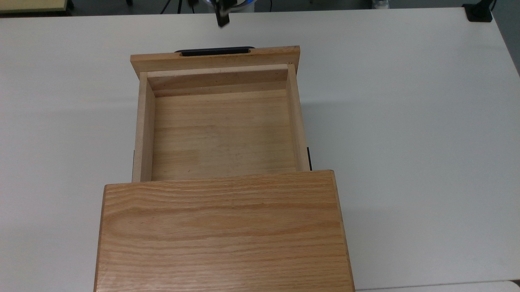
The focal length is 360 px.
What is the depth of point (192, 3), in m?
0.66
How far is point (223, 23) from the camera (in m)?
0.62
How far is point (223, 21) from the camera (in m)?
0.61
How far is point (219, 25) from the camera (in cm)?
62.3
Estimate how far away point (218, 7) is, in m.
0.59
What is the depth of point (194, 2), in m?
0.67
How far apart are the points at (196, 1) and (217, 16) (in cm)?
8.9
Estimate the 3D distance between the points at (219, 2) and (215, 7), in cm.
1.9
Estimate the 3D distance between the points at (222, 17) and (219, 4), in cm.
3.3
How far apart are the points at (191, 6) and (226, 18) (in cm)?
9.5
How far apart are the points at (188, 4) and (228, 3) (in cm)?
12.2
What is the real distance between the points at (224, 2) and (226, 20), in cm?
5.6
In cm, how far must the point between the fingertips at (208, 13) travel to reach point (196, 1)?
4.1
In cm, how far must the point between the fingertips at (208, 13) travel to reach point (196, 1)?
4.1
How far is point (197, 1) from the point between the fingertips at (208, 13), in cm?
4.1
